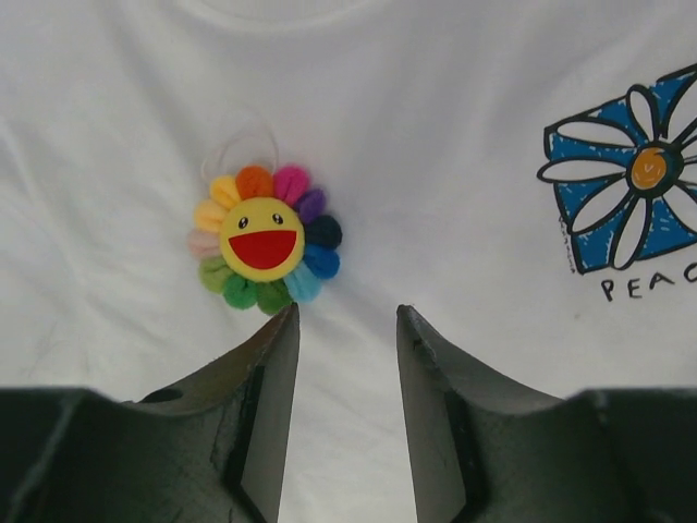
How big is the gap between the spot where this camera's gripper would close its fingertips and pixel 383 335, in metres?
0.069

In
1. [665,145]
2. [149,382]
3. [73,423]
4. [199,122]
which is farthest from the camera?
[149,382]

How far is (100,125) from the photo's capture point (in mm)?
224

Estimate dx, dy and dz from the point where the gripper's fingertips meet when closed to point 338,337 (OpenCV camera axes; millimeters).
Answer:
(-5, 19, 70)

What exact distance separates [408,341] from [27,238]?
24.5 cm

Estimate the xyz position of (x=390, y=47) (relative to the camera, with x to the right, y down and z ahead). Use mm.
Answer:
(17, -96, 187)

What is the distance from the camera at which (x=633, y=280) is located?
0.604 feet

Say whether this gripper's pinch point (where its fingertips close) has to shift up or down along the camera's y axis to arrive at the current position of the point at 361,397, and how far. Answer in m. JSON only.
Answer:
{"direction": "down", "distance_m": 0.052}

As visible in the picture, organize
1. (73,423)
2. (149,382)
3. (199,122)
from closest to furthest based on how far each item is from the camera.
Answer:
(73,423) → (199,122) → (149,382)

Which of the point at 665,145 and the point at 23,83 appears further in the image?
the point at 23,83

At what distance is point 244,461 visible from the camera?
0.076 meters

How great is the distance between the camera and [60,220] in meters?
0.241

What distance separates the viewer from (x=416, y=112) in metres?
0.190

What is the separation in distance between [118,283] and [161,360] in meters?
0.050

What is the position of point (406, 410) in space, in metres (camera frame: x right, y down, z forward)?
(0.017, 0.044, 0.130)

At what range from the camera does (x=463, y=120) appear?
18.6 cm

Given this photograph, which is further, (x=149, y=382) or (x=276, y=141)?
(x=149, y=382)

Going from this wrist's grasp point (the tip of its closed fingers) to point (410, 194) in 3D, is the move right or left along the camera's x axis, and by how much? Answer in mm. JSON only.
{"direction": "right", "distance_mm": 29}

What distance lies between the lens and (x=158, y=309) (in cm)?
24.0

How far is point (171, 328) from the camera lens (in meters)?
0.241

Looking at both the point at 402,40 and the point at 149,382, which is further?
the point at 149,382

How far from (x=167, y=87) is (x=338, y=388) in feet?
0.581

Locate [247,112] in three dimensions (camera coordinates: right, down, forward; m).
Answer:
(-0.051, -0.074, 0.206)

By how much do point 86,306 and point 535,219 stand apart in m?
0.251

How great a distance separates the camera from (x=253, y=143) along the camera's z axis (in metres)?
0.209

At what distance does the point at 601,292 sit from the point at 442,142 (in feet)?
0.319

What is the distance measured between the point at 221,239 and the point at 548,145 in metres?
0.152
